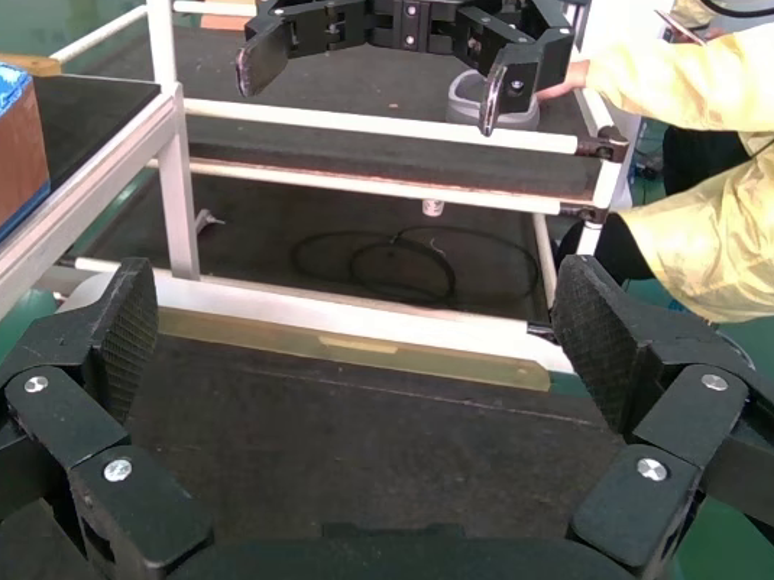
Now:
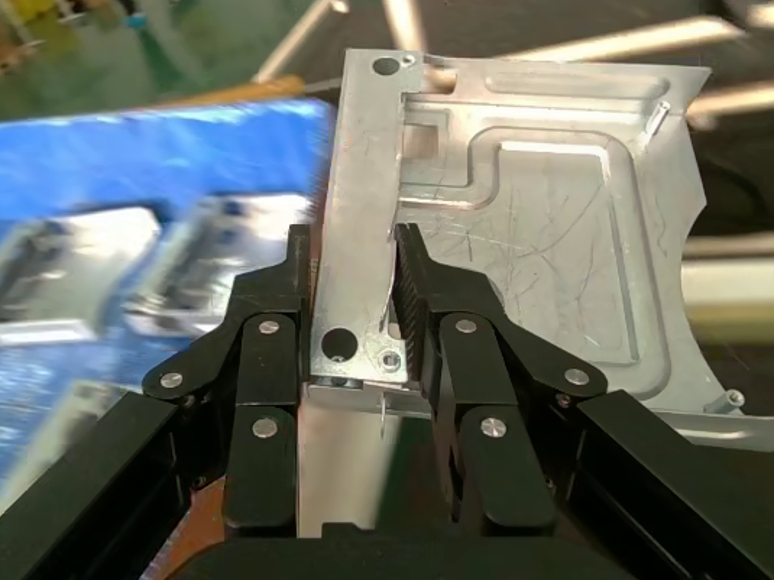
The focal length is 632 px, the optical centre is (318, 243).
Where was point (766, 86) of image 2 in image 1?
[461, 188]
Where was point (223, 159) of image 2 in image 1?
out of view
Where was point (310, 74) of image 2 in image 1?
[103, 72]
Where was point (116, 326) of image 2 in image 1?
out of view
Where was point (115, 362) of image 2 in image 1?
out of view
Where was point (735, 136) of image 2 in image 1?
[456, 230]
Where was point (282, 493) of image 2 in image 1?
on the gripper
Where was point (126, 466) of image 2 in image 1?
on the gripper
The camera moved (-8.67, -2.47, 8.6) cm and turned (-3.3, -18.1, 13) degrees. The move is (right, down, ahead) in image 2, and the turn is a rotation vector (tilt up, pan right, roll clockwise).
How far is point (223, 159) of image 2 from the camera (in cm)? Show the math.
In image 1: out of view, so can't triangulate
Estimated depth ≈ 44.6 cm
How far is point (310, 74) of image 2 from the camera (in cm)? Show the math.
In image 1: (103, 72)
Lens distortion: small
Corrected for the turn = (103, 72) rotated by (3.3, 18.1, -13) degrees = (272, 73)
Disparity in x = 272 - 310 = -38 px
Pixels from centre = 272 - 318 = -46 px
Depth = (focal length × move right - pixels from centre × move ahead) / disparity = (632 × (-8.67) - (-46) × 8.6) / (-38) = (-5479.44 - (-395.6)) / (-38) = -5083.84 / (-38) = 133.8 cm
